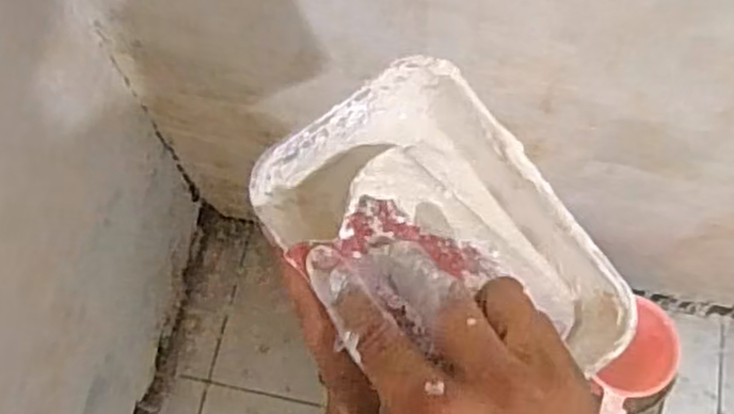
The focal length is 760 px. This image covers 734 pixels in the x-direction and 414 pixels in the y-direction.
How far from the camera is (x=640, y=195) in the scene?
0.94 metres

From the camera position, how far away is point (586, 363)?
338mm

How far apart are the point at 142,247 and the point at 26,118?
1.217 feet

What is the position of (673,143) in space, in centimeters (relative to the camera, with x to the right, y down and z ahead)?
(33.1, -6.9, 81.7)

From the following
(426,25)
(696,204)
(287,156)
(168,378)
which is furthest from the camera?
(168,378)

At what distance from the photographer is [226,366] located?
1258mm

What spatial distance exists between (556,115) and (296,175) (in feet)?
1.65

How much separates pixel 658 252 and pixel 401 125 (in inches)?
33.16

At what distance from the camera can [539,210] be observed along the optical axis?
355mm

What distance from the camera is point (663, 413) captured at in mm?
1229

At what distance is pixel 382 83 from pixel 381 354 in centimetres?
14.2

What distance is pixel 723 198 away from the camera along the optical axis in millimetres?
911

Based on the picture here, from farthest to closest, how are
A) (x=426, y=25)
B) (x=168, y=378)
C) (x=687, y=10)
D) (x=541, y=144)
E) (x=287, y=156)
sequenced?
(x=168, y=378) → (x=541, y=144) → (x=426, y=25) → (x=687, y=10) → (x=287, y=156)

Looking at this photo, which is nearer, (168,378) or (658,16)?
(658,16)

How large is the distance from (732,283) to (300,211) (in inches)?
38.83

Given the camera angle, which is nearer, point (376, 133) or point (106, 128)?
point (376, 133)

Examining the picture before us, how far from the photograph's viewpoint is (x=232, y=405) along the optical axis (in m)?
1.25

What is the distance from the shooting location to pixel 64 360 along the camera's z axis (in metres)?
0.92

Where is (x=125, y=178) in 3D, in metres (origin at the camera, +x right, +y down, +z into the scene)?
(-0.318, -0.037, 0.996)

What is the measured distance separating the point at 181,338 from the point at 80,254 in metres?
0.37

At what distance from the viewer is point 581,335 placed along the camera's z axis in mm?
354

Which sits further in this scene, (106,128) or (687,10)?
(106,128)

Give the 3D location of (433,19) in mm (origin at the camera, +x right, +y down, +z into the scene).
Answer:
(62, -175, 708)
